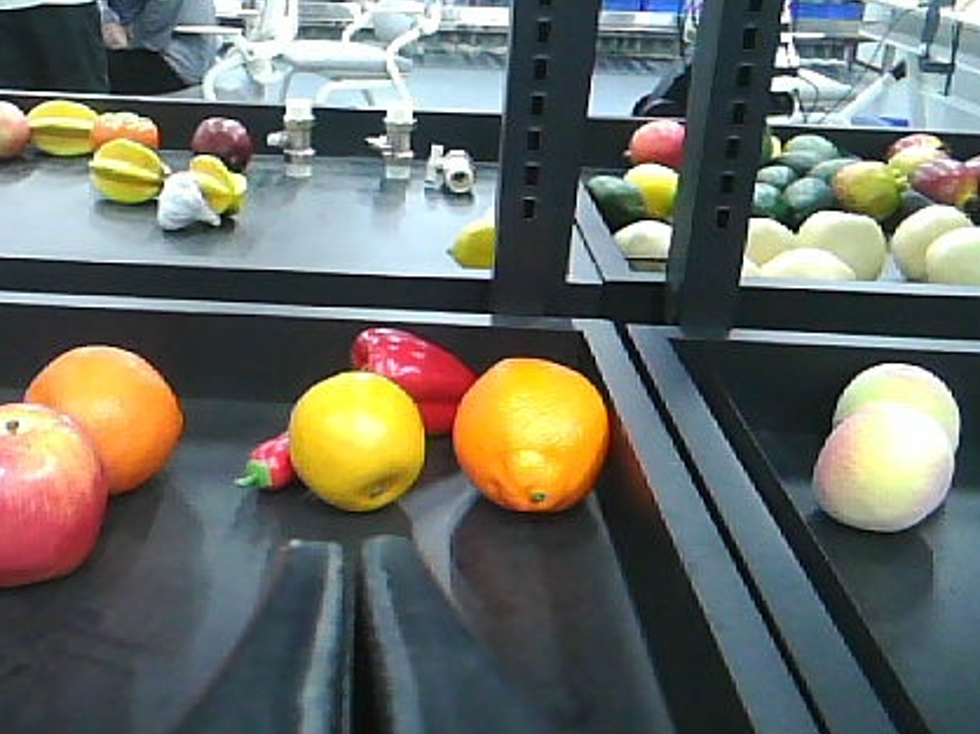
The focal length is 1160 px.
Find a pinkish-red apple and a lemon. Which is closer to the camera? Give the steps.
Pinkish-red apple: pixel (15, 493), depth: about 58.7 cm
Lemon: pixel (359, 439), depth: about 67.6 cm
Depths: 58.7 < 67.6
Answer: pinkish-red apple
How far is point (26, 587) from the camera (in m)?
0.626
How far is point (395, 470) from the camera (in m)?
0.687
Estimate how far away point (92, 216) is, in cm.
130.7
